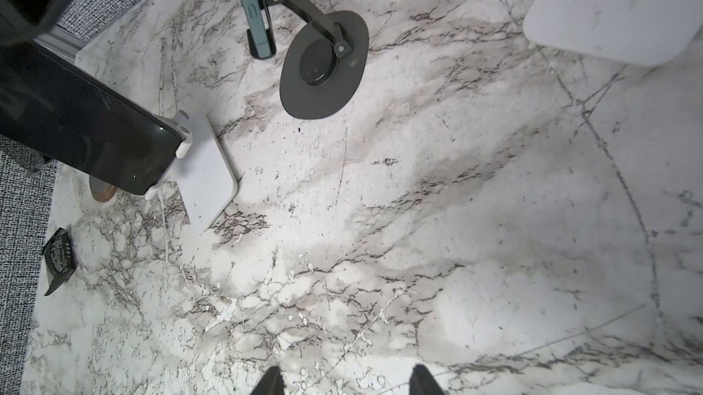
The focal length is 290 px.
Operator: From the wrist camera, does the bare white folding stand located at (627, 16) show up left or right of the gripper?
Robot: right
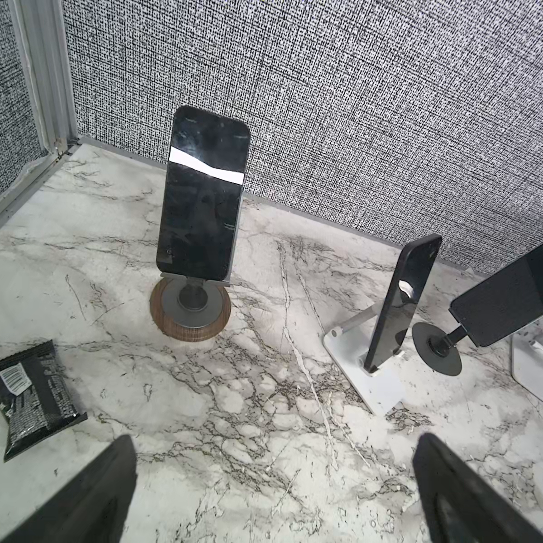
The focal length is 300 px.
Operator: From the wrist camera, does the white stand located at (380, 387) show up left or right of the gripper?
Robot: right
